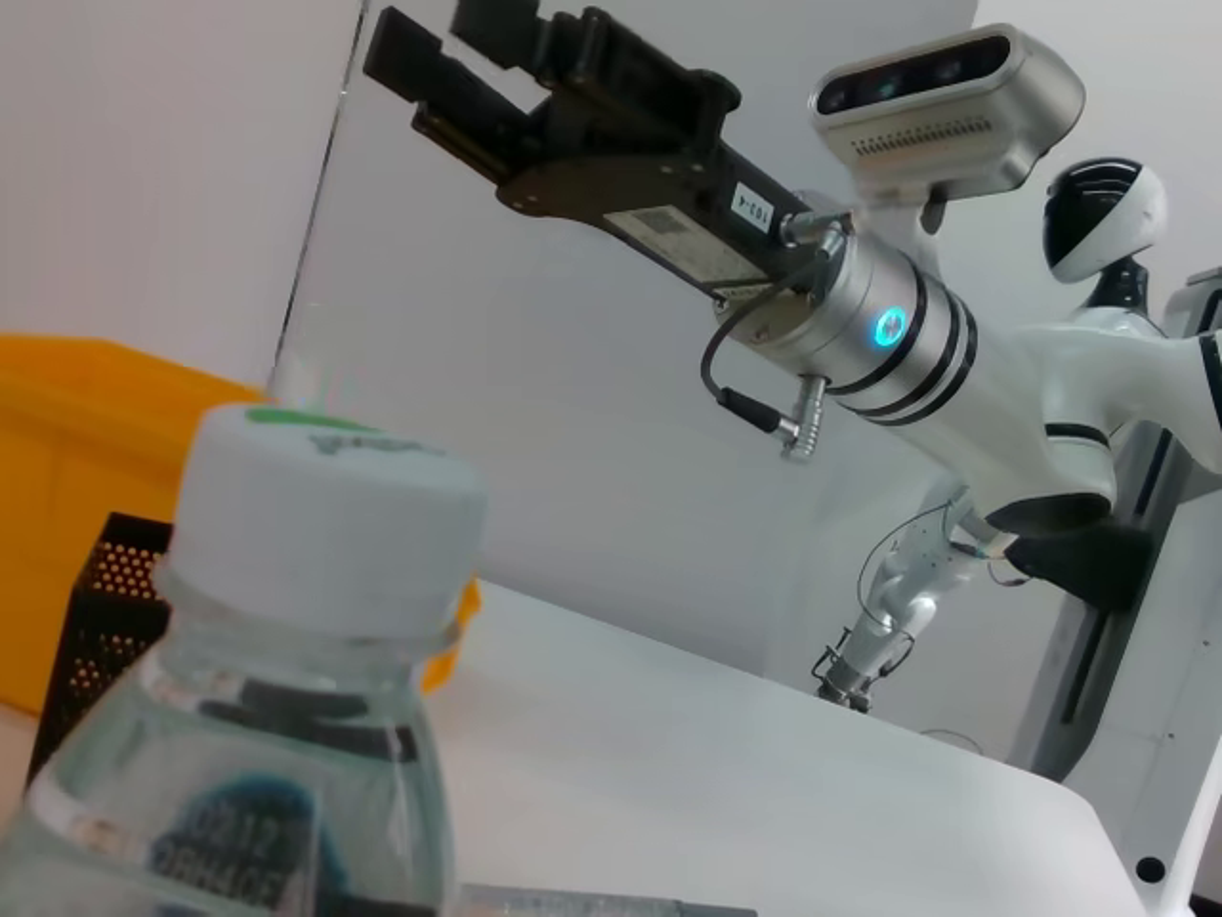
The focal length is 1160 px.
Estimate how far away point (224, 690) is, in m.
0.117
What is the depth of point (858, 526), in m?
2.527
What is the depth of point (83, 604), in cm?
25.7
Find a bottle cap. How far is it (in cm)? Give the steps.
Location: (327, 505)
Edges: (180, 495), (474, 556)
Span in pixels = sqrt((474 - 180)^2 + (556 - 495)^2) = 300 px
True span: about 3.1 cm
Distance = focal length * true span / span in pixels = 1160 * 3.1 / 300 = 12.0 cm
